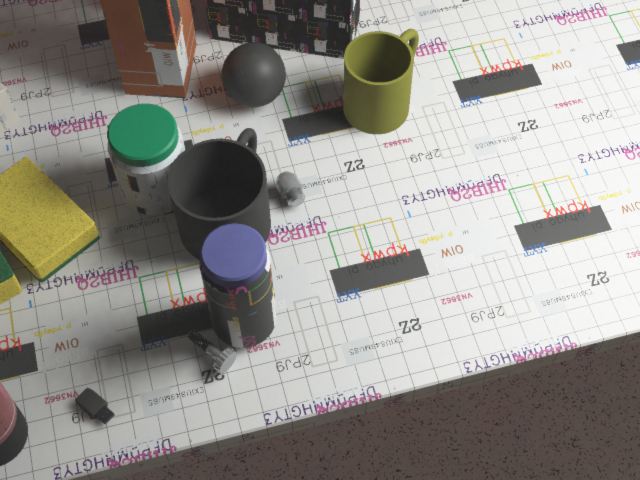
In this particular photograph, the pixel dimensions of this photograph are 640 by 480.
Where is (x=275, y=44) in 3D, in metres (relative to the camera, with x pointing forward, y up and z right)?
(1.156, 0.212, -0.048)

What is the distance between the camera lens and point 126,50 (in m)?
1.07

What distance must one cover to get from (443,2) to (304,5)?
0.611ft

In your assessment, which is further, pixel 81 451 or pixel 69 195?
pixel 69 195

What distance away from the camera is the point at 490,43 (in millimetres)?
1164

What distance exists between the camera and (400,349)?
979 mm

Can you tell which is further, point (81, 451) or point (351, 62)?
point (351, 62)

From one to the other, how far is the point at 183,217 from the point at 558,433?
1025 mm

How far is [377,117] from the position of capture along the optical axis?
1078 millimetres

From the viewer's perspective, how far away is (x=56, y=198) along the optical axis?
103.2 cm

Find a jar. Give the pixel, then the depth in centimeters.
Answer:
(238, 285), 87.7 centimeters

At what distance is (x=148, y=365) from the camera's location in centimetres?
97.4

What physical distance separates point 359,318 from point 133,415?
22.4cm

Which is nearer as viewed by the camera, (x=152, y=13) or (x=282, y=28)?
(x=152, y=13)

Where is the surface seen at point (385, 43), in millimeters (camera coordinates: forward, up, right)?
(1079, 199, 66)

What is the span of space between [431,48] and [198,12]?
0.26m

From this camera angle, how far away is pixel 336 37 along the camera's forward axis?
112.7cm

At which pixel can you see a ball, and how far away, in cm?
[253,74], 107.0 cm

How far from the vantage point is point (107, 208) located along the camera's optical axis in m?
1.06
